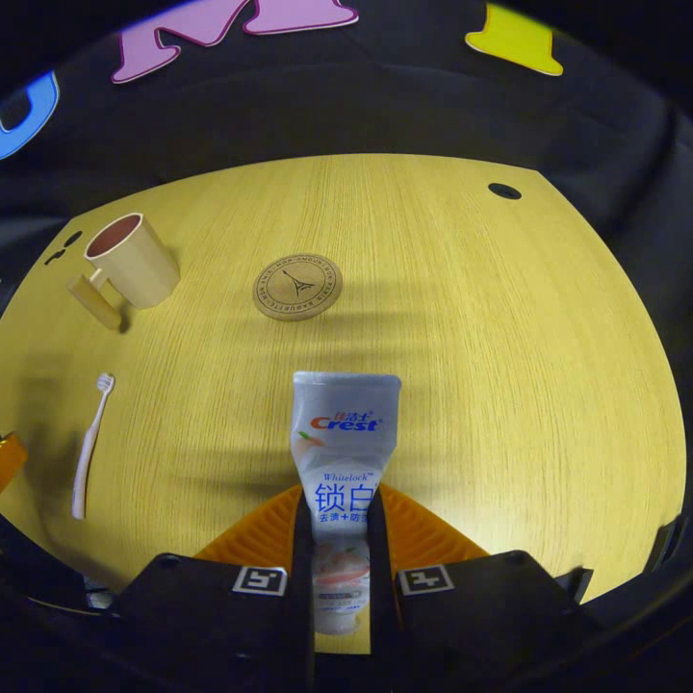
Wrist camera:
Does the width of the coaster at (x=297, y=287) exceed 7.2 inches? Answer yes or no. no
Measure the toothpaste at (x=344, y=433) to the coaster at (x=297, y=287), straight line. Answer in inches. 8.2 inches
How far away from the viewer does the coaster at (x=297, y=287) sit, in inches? 11.8 inches
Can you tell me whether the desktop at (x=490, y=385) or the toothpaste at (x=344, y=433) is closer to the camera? the toothpaste
